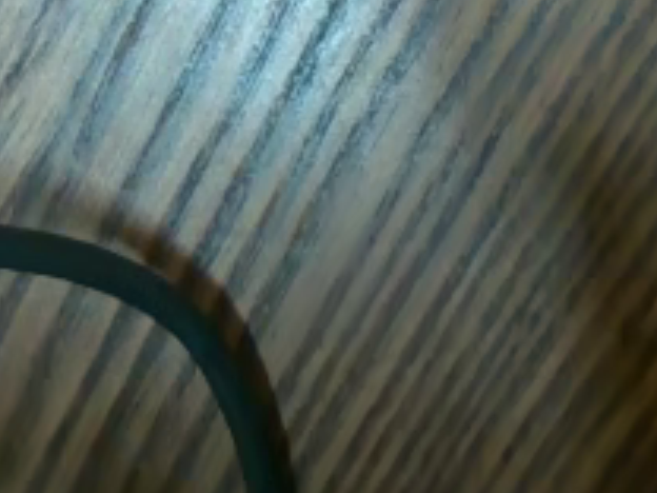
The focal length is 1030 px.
Depth of the surface at (611, 374) from the viewer (inches)?
4.0 inches
How far back from the lens is the surface at (626, 251) (inches)?
3.9 inches
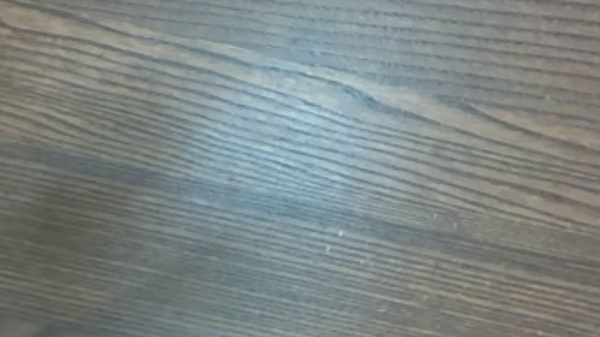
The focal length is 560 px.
Depth of the surface at (293, 336) from the viewer (inches)?
11.9 inches
How far back from the lens is the surface at (303, 172) (inches)?
12.0 inches
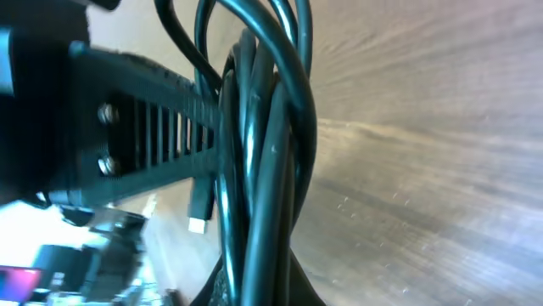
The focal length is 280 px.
Depth of the surface at (209, 266) from the viewer (inches)?
18.2 inches
How far back from the lens is the surface at (24, 156) (inches)?
4.0 inches
